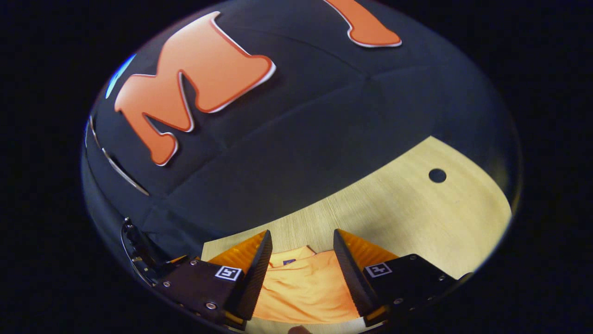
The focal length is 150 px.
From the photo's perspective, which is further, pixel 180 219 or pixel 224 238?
pixel 224 238

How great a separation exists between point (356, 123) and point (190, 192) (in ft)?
1.51

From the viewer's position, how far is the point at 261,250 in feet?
0.34

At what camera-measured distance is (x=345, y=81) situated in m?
0.21

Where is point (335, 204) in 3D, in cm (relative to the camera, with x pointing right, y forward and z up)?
(10.6, 40.1, -10.7)

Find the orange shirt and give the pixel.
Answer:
(301, 287)

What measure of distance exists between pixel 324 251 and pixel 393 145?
1.138 ft

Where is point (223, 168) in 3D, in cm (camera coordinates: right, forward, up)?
(-16.1, 29.7, 0.6)

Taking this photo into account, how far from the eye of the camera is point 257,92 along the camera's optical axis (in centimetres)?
20.5

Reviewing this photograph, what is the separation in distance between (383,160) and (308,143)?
23.0 centimetres

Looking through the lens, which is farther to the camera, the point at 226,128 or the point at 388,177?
the point at 388,177

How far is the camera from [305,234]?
1.205 feet

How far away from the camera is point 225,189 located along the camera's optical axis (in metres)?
0.34

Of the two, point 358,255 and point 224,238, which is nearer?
point 358,255

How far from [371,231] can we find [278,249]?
256 millimetres

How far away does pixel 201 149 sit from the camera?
254 mm

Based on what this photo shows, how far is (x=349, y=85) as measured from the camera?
21.5 cm

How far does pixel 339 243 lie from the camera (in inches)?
4.38
